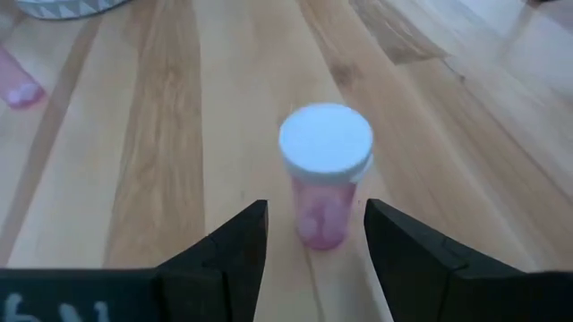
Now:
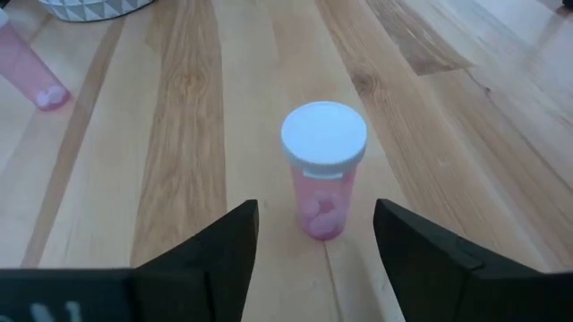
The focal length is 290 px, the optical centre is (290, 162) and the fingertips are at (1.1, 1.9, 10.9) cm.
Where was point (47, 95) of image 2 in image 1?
[19, 92]
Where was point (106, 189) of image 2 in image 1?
[80, 186]
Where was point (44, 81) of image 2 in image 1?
[16, 79]
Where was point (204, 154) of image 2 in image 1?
[181, 147]
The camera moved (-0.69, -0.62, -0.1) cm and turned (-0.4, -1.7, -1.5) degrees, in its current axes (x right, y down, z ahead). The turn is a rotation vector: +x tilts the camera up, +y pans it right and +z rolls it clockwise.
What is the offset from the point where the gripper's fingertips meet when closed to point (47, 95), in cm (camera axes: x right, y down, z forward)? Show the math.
Match in image 1: (19, 92)
Lens distortion: small
Without the rotation = (19, 92) rotated by (0.4, 1.7, 1.5) degrees = (36, 85)
Shift in x = 36 - 47 = -11 px
Pixels from centre = 36 - 290 = -254 px
Depth = (focal length * move right - pixels from centre * move ahead) / shift = (290 * (-0.69) - (-254) * (-0.1)) / (-11) = (-200.1 - 25.4) / (-11) = -225.5 / (-11) = 20.5 cm
Right of the camera ~ -17.4 cm
Down from the camera ~ -4.8 cm
Offset = (right, down, depth) - fingertips = (-17.4, -4.8, 20.5) - (1.1, 1.9, 10.9) = (-18.5, -6.7, 9.6) cm
Between the fingers? no
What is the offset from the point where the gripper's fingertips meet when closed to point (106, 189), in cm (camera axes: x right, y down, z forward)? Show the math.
Match in image 1: (80, 186)
Lens distortion: small
Without the rotation = (80, 186) rotated by (0.4, 1.7, 1.5) degrees = (92, 178)
Shift in x = 92 - 106 = -14 px
Pixels from centre = 92 - 290 = -198 px
Depth = (focal length * move right - pixels from centre * move ahead) / shift = (290 * (-0.69) - (-198) * (-0.1)) / (-14) = (-200.1 - 19.8) / (-14) = -219.9 / (-14) = 15.7 cm
Right of the camera = (x - centre x) * depth / focal length = (106 - 290) * 15.7 / 290 = -10.0 cm
Down from the camera = (y - centre y) * depth / focal length = (189 - 162) * 15.7 / 290 = 1.5 cm
Offset = (right, down, depth) - fingertips = (-10.0, 1.5, 15.7) - (1.1, 1.9, 10.9) = (-11.1, -0.4, 4.8) cm
Between the fingers? no
